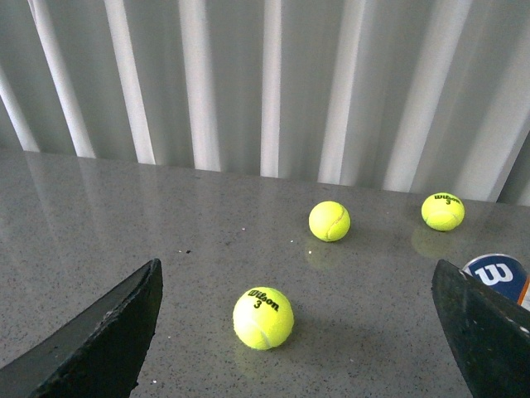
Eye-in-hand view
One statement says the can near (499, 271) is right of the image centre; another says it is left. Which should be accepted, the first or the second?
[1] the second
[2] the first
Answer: 2
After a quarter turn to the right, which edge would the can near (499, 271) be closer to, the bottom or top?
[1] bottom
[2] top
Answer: 1
